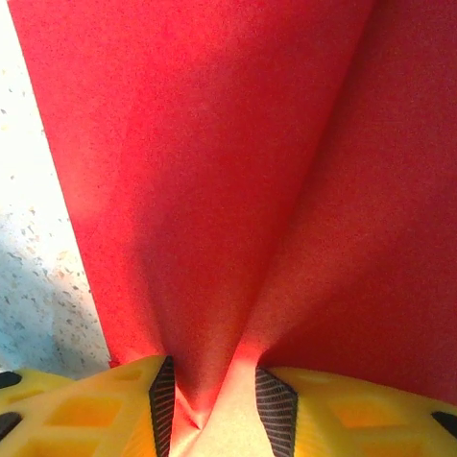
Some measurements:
Query: Could you estimate how far the paper @ (228, 174) is from the camera?
Result: Around 69 millimeters.
Query: Is the paper @ (228, 174) higher or lower than the gripper's aim point in the wrist camera, and by what distance?
Result: 52 millimeters up.
